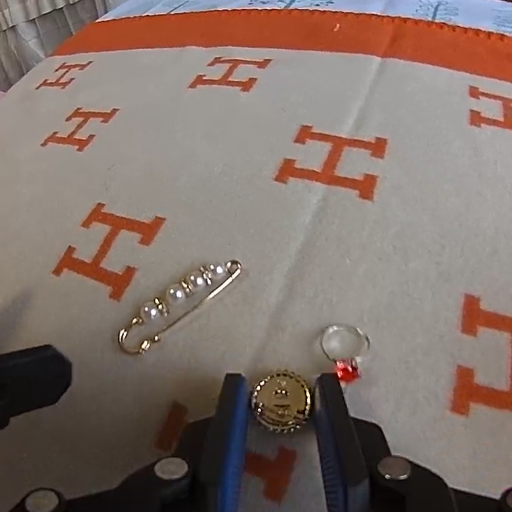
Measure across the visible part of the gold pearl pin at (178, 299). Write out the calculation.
Physical size ≈ 5.4 cm
Edges: (119, 348), (228, 260)
Apparent size = sqrt((228 - 119)^2 + (348 - 260)^2) = 140 px
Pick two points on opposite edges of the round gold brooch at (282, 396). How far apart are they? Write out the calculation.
Physical size ≈ 1.9 cm
Edges: (282, 371), (282, 432)
Apparent size = 432 - 371 = 61 px
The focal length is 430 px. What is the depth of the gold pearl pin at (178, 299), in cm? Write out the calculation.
Depth = focal length * physical size / apparent size = 430 * 5.4 / 140 = 16.6 cm
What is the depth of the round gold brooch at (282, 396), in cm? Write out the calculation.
Depth = focal length * physical size / apparent size = 430 * 1.9 / 61 = 13.4 cm
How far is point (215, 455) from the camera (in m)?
0.085
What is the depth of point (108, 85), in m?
0.279
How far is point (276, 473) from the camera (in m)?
0.119
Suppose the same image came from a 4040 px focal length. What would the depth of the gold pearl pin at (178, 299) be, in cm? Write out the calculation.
Depth = focal length * physical size / apparent size = 4040 * 5.4 / 140 = 155.8 cm
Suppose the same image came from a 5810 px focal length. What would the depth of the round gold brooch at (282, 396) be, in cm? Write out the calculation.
Depth = focal length * physical size / apparent size = 5810 * 1.9 / 61 = 181.0 cm
